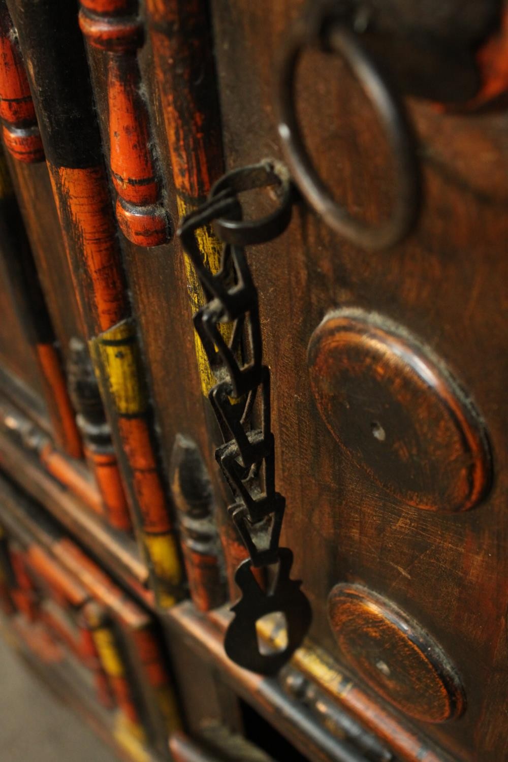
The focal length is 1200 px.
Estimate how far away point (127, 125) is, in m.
0.34
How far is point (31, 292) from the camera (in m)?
0.48
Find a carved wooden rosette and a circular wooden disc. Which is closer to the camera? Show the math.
Carved wooden rosette: pixel (393, 655), depth ~ 39.3 cm
Circular wooden disc: pixel (398, 411), depth ~ 32.0 cm
Depths: 32.0 < 39.3
Answer: circular wooden disc
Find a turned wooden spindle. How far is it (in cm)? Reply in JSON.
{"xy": [96, 434], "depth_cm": 49.0}
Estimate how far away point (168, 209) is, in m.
0.35
